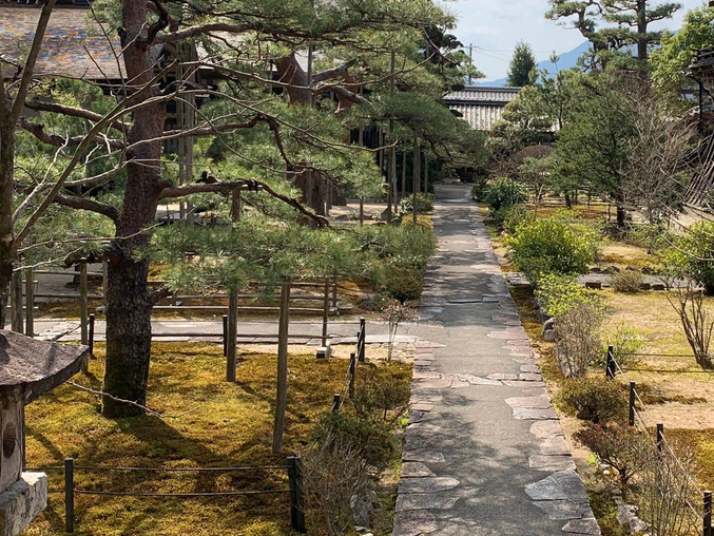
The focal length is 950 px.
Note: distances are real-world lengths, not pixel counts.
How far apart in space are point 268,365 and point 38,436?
4.10 meters

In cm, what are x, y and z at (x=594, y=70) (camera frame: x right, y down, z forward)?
(1140, -950, 4546)

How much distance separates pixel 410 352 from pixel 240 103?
7073 mm

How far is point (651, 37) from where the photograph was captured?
43759 mm

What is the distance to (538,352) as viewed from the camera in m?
14.6

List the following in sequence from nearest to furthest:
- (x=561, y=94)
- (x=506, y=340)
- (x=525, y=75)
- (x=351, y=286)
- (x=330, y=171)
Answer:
(x=330, y=171), (x=506, y=340), (x=351, y=286), (x=561, y=94), (x=525, y=75)

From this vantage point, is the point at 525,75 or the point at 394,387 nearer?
the point at 394,387

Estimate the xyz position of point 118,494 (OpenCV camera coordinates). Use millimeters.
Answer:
(-2161, 2047, 8733)

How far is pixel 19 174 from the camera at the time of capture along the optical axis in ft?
30.3

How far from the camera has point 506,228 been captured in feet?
90.5

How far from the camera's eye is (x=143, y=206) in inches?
422

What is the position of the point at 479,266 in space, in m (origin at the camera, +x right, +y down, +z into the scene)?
(2.91, -0.04, 22.74)

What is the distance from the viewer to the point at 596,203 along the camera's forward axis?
39041 millimetres

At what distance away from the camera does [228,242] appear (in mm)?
9217

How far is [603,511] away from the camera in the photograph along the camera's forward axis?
28.8 feet

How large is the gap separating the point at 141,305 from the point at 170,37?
3.09 meters

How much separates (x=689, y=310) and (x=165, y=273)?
1114 cm

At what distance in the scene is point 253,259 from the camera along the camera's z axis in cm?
919

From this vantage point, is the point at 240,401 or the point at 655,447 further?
the point at 240,401

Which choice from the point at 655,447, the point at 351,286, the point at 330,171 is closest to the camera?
the point at 655,447

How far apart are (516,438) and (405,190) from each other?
27648 millimetres

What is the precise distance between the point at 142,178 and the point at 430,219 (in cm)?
2131

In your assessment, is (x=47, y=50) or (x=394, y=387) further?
(x=47, y=50)
